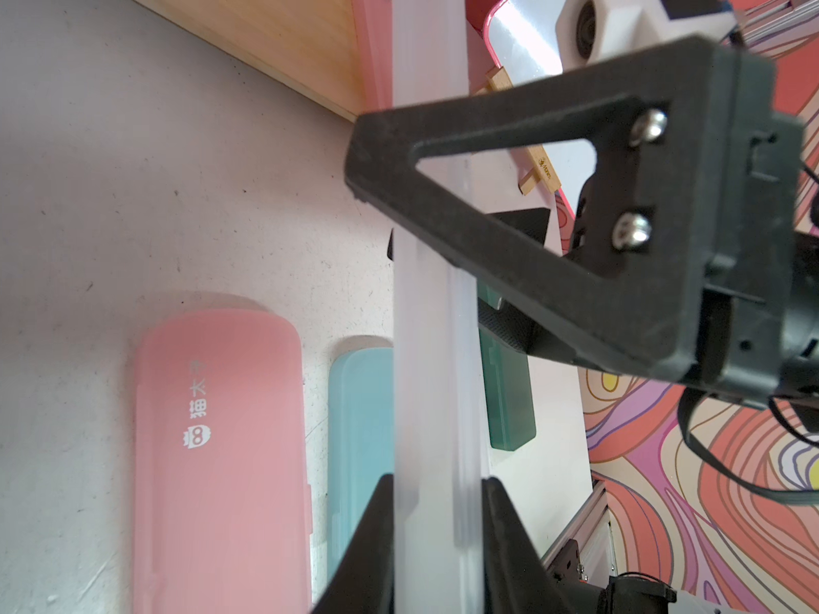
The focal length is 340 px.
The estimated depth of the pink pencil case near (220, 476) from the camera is 16.7 cm.
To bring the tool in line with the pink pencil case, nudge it left.
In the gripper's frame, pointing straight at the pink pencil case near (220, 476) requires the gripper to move down.
